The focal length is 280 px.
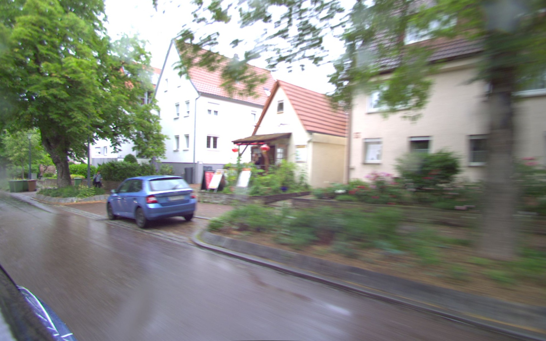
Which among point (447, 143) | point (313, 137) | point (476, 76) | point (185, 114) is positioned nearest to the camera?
point (476, 76)

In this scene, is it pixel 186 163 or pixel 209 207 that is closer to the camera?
pixel 209 207

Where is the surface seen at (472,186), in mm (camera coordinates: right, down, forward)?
(5792, 482, 8061)

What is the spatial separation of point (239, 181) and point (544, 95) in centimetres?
1084

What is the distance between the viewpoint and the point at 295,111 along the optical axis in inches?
566

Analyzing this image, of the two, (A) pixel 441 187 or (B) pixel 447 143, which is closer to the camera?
(A) pixel 441 187

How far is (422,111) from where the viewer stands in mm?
11024

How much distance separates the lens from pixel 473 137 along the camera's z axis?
9965 mm

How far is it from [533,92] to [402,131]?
3.96 m

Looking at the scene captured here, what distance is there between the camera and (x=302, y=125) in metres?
14.5

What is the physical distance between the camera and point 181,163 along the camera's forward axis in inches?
878

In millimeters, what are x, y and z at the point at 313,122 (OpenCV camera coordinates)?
(2323, -2369, 14737)

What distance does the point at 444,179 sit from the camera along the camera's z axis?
735 cm

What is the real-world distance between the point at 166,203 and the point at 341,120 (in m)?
12.7

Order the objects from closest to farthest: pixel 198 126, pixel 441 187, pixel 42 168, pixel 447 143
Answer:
pixel 441 187 < pixel 447 143 < pixel 198 126 < pixel 42 168

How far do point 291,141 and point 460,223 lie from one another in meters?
9.26

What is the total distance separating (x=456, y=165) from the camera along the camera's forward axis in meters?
7.70

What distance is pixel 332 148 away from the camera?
600 inches

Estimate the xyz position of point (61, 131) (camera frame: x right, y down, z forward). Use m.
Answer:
(-11.75, -2.10, 16.09)

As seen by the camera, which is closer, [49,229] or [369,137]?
[49,229]

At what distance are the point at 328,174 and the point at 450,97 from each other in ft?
21.3

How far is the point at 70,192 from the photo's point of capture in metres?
15.6

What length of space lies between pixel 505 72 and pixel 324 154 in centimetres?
1125
